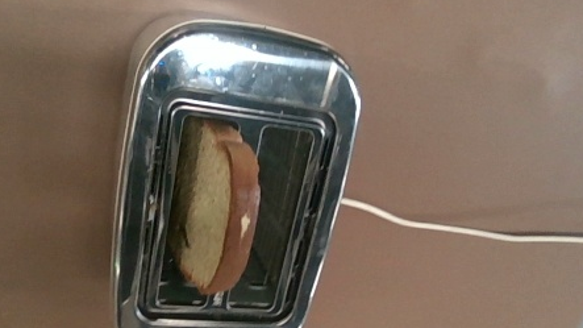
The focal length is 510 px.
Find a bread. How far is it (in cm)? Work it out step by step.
Pixel: (217, 190)
Opposite edges: (201, 293), (227, 124)
Size in pixels = √((227 - 201)² + (293 - 124)²) = 171 px
True size ≈ 11.0 cm
Depth = focal length · true size / size in pixels = 510 · 11.0 / 171 = 32.8 cm
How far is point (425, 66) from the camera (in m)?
0.541
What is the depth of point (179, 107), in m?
0.316
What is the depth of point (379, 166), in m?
0.574
